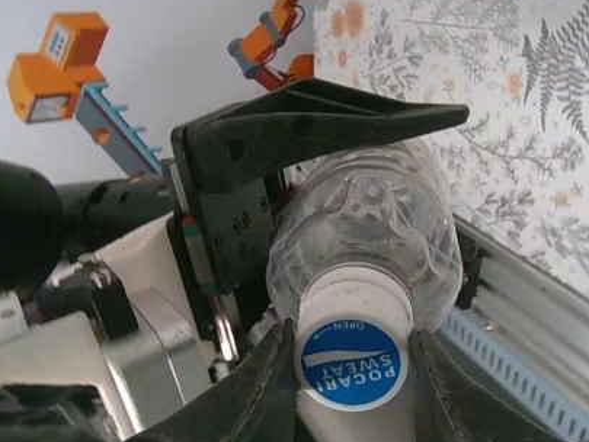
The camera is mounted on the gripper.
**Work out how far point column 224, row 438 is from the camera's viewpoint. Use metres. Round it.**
0.07 metres

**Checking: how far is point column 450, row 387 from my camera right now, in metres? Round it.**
0.09 metres

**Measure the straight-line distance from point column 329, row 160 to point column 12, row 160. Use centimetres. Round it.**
60 centimetres

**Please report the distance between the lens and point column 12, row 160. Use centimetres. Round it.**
71 centimetres

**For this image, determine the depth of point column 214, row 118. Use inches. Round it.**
8 inches

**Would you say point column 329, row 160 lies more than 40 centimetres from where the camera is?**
no

